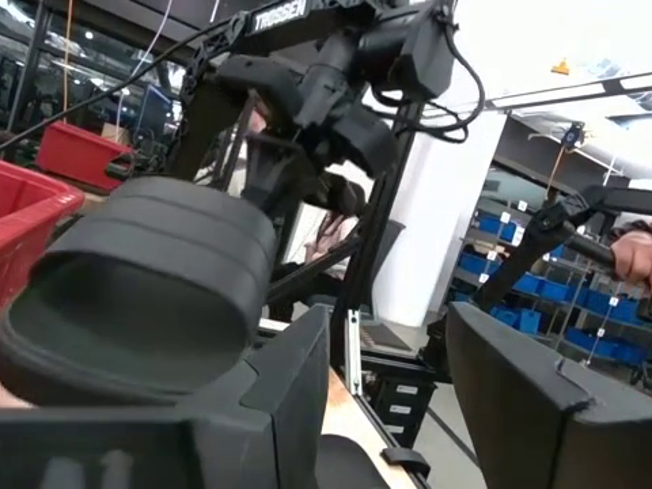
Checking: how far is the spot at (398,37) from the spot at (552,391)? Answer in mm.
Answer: 352 mm.
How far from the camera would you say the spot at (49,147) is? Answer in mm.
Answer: 2281 mm.
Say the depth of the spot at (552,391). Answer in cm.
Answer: 6.0 cm.
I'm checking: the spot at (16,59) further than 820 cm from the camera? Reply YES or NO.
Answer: NO.
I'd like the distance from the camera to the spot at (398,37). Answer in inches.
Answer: 14.0 in.
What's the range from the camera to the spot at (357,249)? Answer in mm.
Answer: 785 mm.
